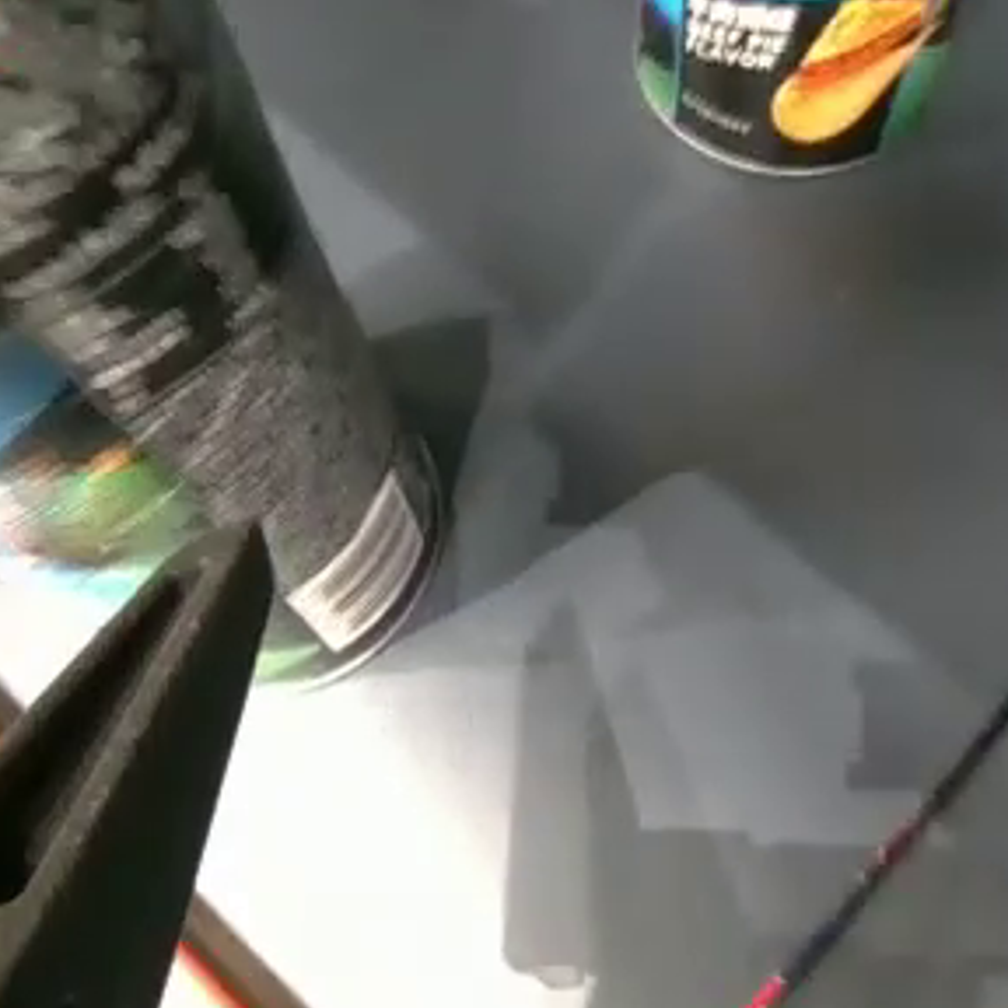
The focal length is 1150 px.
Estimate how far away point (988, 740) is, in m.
0.207
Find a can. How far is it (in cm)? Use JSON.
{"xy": [792, 54], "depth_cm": 23.0}
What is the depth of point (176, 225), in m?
0.102
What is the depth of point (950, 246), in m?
0.245
